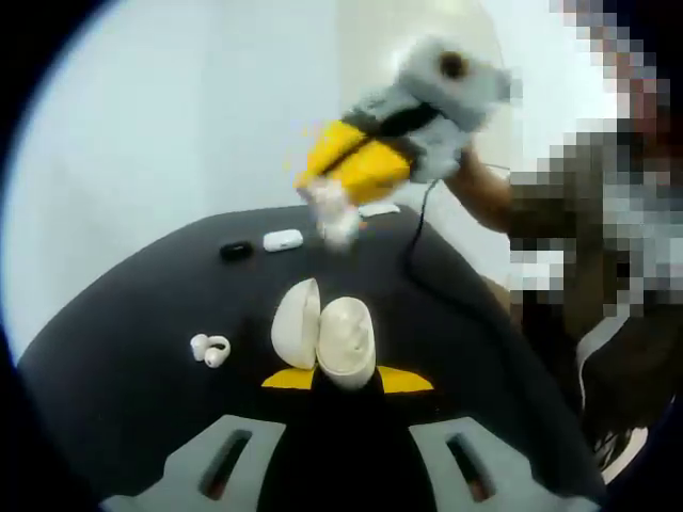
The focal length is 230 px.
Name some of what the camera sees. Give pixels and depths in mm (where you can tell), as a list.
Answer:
- open white charging case (322, 335): 107 mm
- black table (117, 331)
- closed white case (283, 240): 316 mm
- small white earphone (339, 222): 92 mm
- black cable (408, 259)

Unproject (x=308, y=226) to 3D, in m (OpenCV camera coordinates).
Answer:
(-0.077, -0.069, 0.425)

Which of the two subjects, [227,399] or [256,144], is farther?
[256,144]

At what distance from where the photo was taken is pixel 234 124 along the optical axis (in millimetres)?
544

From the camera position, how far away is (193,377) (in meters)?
0.110

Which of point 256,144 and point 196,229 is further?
point 256,144

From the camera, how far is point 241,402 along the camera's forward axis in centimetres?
9.9

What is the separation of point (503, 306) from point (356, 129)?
0.603 ft

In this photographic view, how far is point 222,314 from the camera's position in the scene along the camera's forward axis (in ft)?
0.581

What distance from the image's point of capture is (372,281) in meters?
0.225

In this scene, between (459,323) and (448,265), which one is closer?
(459,323)

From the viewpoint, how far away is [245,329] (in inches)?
6.28

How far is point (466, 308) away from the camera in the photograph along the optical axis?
0.171m

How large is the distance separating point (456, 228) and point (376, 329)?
0.673 meters

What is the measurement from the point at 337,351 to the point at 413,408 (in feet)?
0.143

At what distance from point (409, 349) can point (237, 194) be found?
713 millimetres

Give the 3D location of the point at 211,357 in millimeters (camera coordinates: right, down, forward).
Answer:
(-90, 62, 118)

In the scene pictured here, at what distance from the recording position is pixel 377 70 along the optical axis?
486mm
